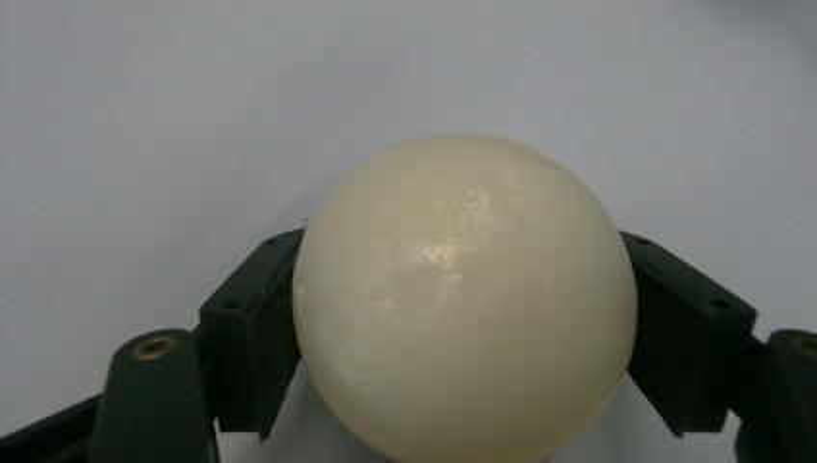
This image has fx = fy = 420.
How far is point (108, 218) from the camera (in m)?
0.119
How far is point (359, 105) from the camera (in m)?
0.134
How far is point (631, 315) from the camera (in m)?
0.076
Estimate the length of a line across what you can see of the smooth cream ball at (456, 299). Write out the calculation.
Actual span ≈ 6.2 cm
Edges: (295, 299), (634, 299)
Apparent span = 634 − 295 = 339 px
